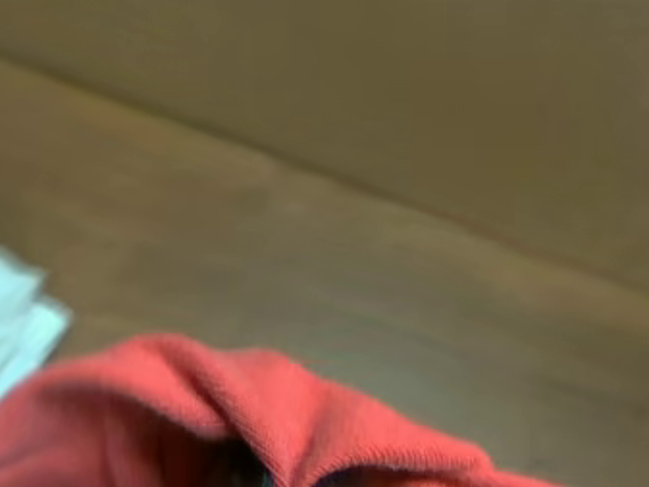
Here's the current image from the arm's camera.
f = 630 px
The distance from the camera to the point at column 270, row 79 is 647 millimeters.
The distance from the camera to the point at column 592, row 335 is 715 millimeters.
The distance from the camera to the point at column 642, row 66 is 541 millimeters.
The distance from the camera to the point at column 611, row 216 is 691 millimeters.
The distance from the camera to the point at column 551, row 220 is 718 millimeters.
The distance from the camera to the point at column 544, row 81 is 576 millimeters.
